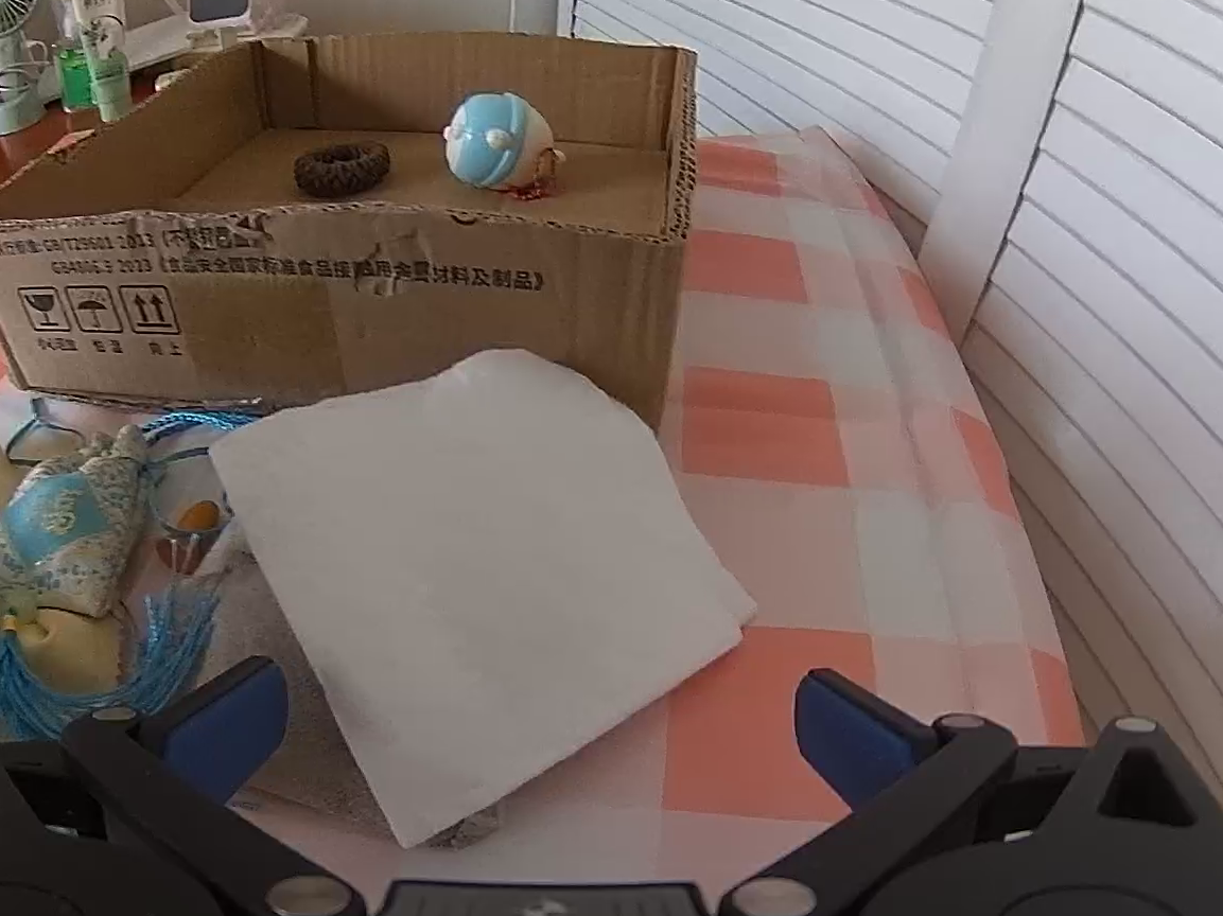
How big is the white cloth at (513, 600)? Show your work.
Real span: about 9.7 cm
Edges: (405, 386), (586, 743)
Span in the image = sqrt((586 - 405)^2 + (743 - 386)^2) = 400 px
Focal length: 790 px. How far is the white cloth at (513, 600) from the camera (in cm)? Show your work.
Distance from the camera = focal length * real span / span in the image = 790 * 9.7 / 400 = 19.2 cm
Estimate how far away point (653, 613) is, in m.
0.19
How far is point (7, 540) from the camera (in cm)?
18.5
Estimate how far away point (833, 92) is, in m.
0.48
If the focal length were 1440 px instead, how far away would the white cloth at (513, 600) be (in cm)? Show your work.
Distance from the camera = focal length * real span / span in the image = 1440 * 9.7 / 400 = 34.9 cm
